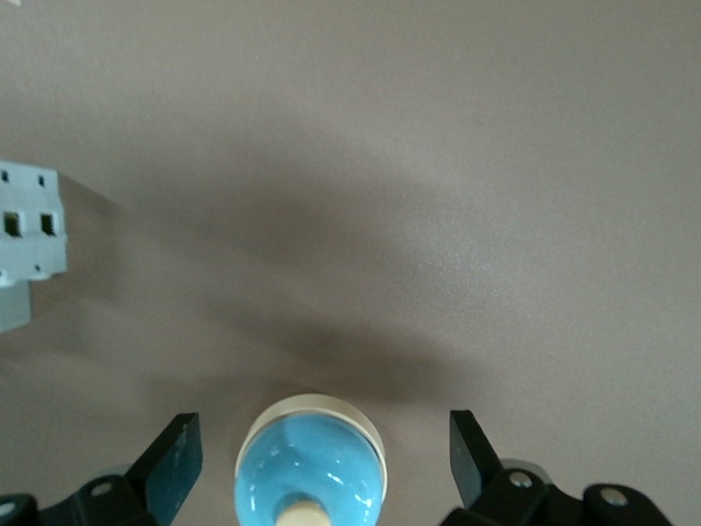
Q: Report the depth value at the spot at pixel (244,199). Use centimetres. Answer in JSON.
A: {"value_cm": 17.2}
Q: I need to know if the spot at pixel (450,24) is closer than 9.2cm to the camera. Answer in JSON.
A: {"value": false}
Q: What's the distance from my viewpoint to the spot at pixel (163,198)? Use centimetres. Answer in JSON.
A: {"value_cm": 17.2}
